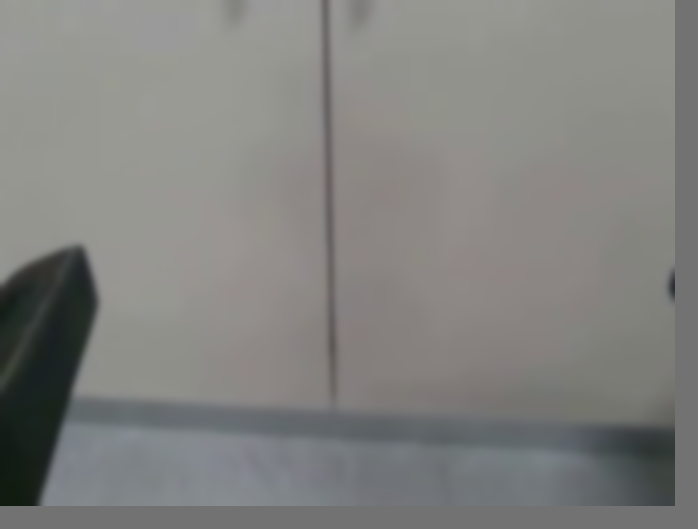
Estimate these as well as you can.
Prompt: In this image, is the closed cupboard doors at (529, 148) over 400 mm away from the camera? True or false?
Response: true

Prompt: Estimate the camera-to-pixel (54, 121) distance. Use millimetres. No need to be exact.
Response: 615

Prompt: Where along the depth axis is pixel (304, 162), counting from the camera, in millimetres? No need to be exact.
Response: 629

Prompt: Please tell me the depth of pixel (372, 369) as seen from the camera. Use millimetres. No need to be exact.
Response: 791

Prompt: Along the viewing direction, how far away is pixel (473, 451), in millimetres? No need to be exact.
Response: 939

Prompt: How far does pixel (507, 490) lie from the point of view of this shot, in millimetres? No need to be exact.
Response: 895

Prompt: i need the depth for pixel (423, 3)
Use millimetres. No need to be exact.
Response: 536

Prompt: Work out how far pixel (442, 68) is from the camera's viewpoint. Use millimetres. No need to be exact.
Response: 567

